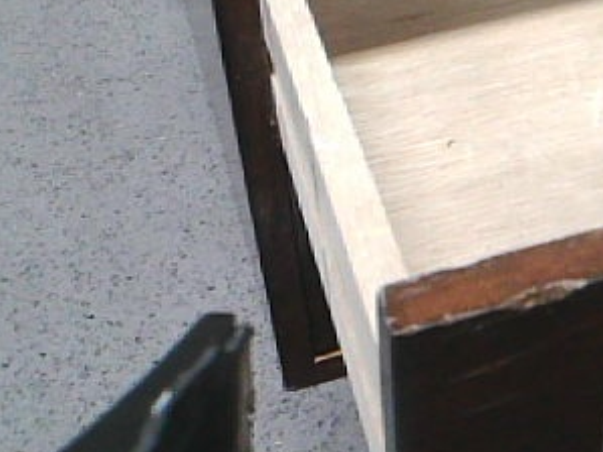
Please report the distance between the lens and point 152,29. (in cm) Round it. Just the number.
55
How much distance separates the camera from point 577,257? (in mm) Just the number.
151
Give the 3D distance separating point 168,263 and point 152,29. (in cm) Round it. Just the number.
18
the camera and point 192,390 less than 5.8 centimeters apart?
no
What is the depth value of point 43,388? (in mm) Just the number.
387
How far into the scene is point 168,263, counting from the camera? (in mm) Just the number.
423
